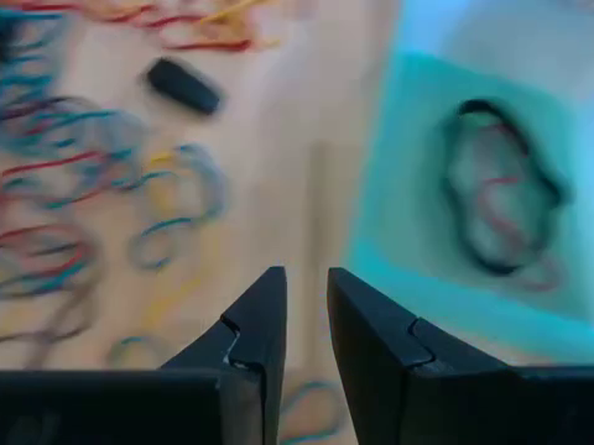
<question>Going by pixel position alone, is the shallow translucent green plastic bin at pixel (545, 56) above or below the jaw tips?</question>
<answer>In the image, the shallow translucent green plastic bin at pixel (545, 56) is above the jaw tips.</answer>
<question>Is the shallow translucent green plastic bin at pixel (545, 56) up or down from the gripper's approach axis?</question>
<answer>Move the gripper up.</answer>
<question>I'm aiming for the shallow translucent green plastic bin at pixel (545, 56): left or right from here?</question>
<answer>Right, no doubt.</answer>
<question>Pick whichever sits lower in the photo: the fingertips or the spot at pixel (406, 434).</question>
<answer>In the photo, the spot at pixel (406, 434) appears lower than the fingertips.</answer>
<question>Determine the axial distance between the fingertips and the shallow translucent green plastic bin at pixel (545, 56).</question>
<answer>Something like 260mm.</answer>
